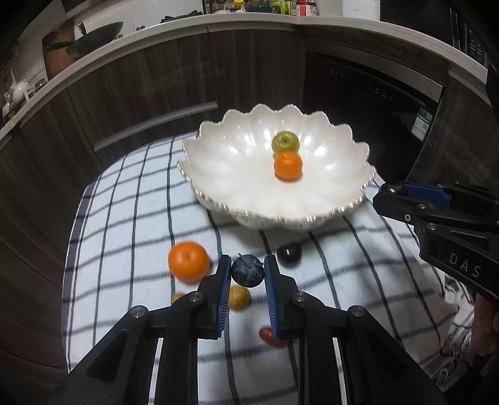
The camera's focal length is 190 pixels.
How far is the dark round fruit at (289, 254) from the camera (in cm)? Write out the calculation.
Actual size ≈ 2.6 cm
Endpoints: (286, 244), (294, 266)
Apparent size = sqrt((294 - 286)^2 + (266 - 244)^2) = 23 px
Distance from the camera = focal length * actual size / apparent size = 190 * 2.6 / 23 = 21.5 cm
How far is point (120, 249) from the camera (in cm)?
23.3
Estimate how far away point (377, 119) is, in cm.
43.8
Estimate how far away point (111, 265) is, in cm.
21.6
